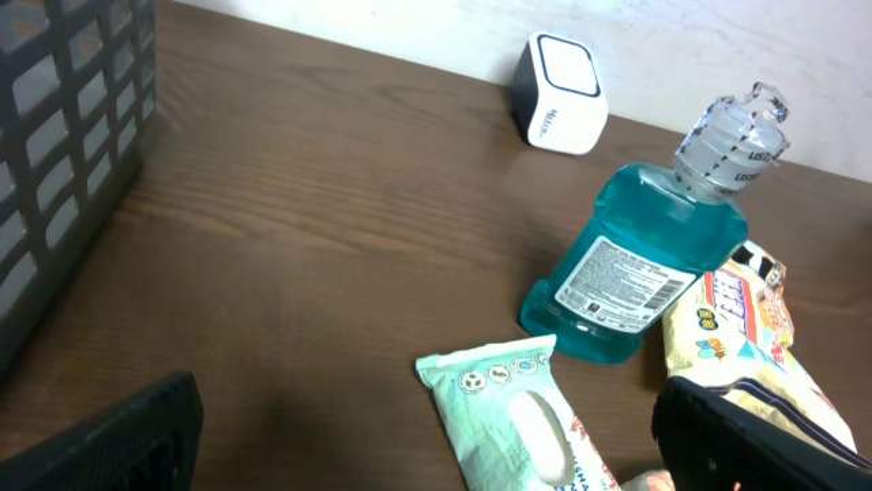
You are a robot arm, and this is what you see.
Relative to the end effector, the green packet falls on the right.
In the photo, the blue mouthwash bottle is found to the right of the gripper.
The up/down move of the end effector in its own frame that lines it up with the green packet is 4 inches down.
Along the gripper's pointing direction, the green packet lies ahead of the fingertips by 3 inches.
The blue mouthwash bottle lies ahead of the gripper tips, along the gripper axis, by 5 inches.
